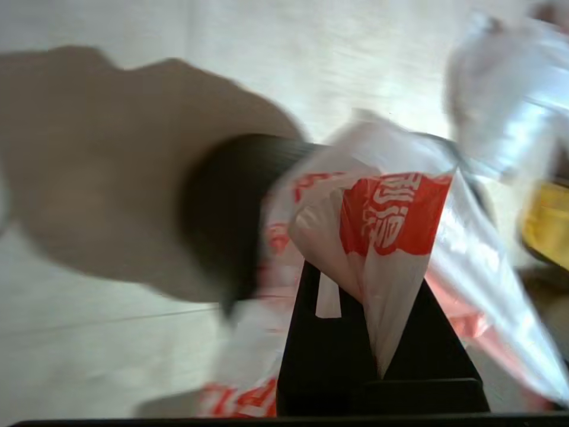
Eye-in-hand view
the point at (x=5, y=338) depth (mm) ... 438
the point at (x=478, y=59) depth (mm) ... 582
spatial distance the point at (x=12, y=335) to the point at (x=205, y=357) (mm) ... 234
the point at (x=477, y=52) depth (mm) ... 588
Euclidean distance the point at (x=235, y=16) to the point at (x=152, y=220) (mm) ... 251
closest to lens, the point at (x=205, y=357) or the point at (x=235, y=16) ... point at (x=235, y=16)
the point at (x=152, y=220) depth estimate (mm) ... 469
